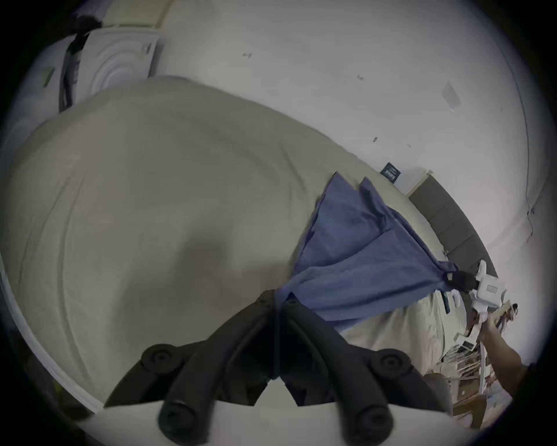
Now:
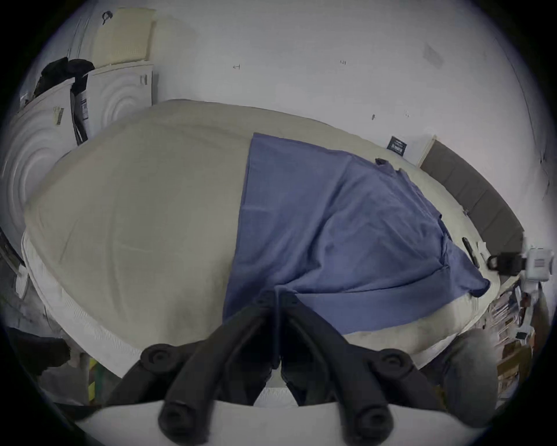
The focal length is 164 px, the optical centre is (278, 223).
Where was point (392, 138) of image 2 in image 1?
[388, 164]
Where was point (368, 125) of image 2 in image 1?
[368, 146]
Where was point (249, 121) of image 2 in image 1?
[247, 119]
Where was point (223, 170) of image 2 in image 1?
[202, 190]
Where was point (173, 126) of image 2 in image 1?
[158, 109]
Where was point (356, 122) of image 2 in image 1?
[356, 141]
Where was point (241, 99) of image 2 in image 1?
[243, 91]
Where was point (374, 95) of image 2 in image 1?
[382, 117]
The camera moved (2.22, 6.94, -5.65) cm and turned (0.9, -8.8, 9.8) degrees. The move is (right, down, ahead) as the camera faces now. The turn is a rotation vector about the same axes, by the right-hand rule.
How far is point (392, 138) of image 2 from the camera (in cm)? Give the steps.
In image 1: (388, 164)
Lens distortion: too large to triangulate
Depth by eye ≈ 97.8 cm
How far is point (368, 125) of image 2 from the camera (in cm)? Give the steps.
In image 1: (368, 146)
Lens distortion: too large to triangulate
Depth by eye ≈ 94.7 cm
